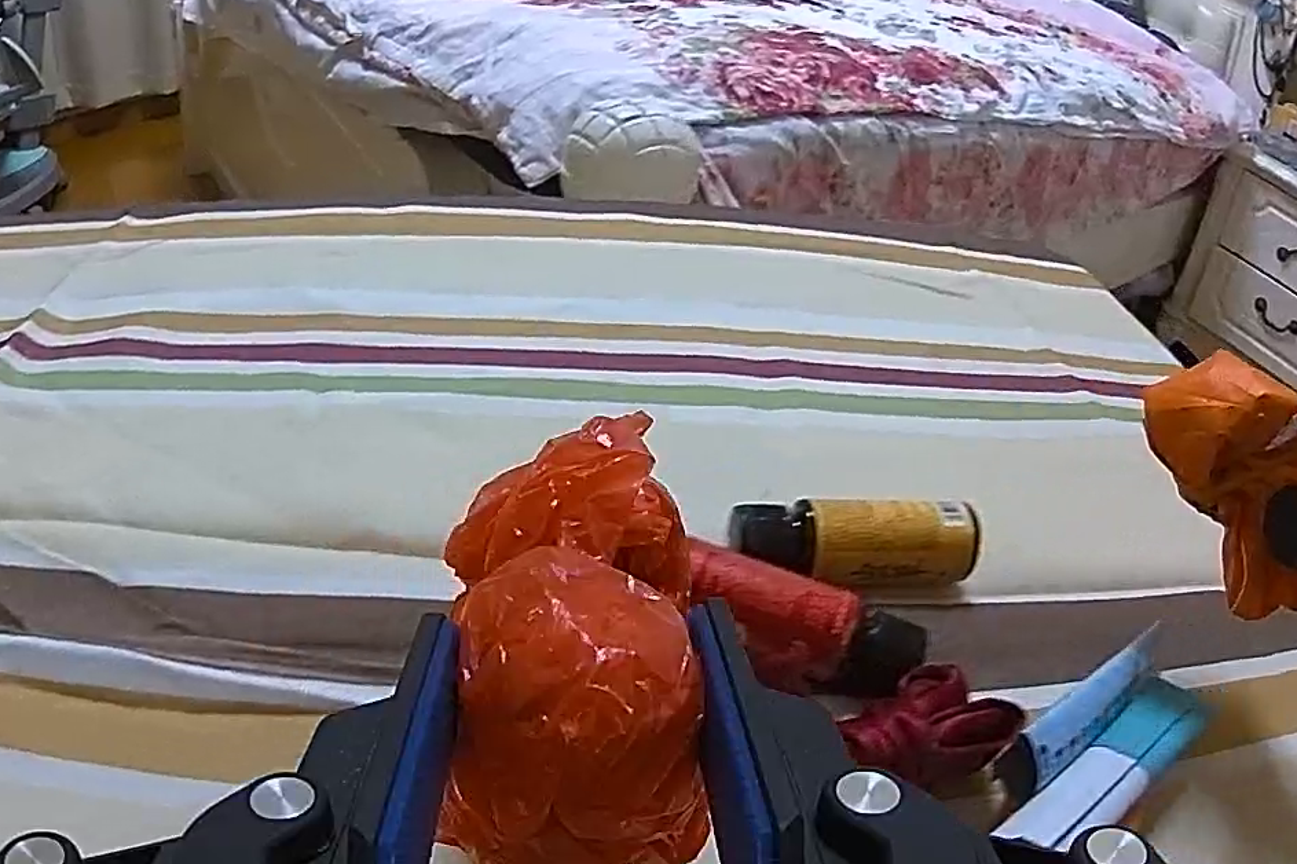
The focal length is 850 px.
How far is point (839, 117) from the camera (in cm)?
69.0
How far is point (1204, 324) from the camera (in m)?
1.494
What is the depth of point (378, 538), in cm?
23.3
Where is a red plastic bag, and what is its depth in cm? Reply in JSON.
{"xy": [578, 779], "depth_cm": 9.8}
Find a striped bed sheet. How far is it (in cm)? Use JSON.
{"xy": [44, 524], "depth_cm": 22.2}
